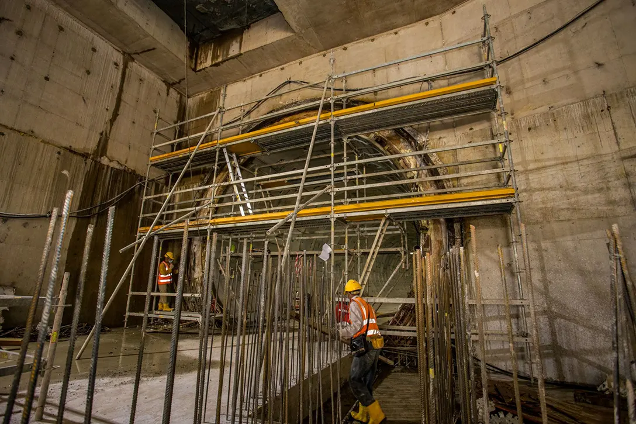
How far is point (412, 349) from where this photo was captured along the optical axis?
6.19m

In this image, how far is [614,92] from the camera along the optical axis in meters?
5.06

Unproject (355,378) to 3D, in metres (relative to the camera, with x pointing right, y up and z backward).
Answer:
(0.47, -2.08, -4.11)

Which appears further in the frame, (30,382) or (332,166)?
(332,166)

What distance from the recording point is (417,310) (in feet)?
10.8

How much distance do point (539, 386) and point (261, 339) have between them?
7.19ft

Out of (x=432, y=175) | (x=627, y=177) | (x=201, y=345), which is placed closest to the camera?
(x=201, y=345)

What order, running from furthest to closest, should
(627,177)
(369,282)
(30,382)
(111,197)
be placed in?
(369,282) > (111,197) > (627,177) > (30,382)

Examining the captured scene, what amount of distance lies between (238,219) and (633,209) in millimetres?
6412

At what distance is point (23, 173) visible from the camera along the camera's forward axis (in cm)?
662

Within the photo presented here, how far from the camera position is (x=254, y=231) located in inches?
299

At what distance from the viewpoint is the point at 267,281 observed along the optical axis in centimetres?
306

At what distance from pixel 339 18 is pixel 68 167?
688 cm

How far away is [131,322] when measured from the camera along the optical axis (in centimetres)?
848

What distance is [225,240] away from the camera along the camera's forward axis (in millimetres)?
9484

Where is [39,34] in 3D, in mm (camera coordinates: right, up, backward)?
(-5957, 3800, -7031)

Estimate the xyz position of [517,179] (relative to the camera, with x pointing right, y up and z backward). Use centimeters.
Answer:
(334, 54, -551)

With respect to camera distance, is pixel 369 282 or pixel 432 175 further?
pixel 369 282

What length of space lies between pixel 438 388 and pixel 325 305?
3054 millimetres

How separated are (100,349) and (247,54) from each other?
286 inches

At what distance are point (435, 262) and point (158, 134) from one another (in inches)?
348

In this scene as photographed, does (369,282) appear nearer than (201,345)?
No

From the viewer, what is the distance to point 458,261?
11.4 feet
